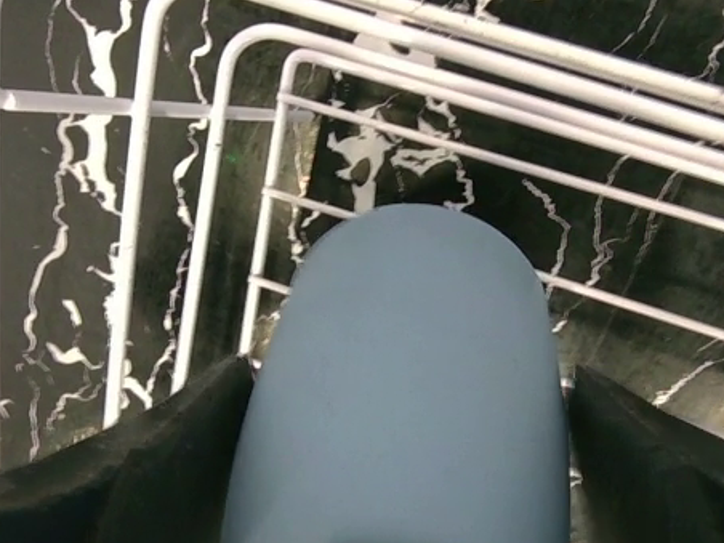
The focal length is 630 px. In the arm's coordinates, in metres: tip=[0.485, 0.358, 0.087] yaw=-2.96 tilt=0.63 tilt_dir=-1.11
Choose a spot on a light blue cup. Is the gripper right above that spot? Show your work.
Light blue cup: at (402, 449)
Spot straight below the gripper: (407, 376)
Gap right in the picture ~ 0.010 m
Gap up in the picture ~ 0.010 m, ignoring height (the point only appears below the landing spot because of the viewpoint)
Picture right, in the arm's axes = (cos(yaw), sin(yaw)) = (cos(-2.96), sin(-2.96)) = (-0.984, -0.181)
Picture up, in the arm's axes = (-sin(yaw), cos(yaw)) = (0.181, -0.984)
Move = gap right * picture right + gap up * picture up = 0.010 * (-0.984, -0.181) + 0.010 * (0.181, -0.984) = (-0.008, -0.012) m
New position = tip + move = (0.485, 0.358) + (-0.008, -0.012) = (0.477, 0.346) m
Distance to move = sqrt((-0.008)**2 + (-0.012)**2) = 0.014 m
Lined up (within 0.02 m)? 0.014 < 0.02, so yes
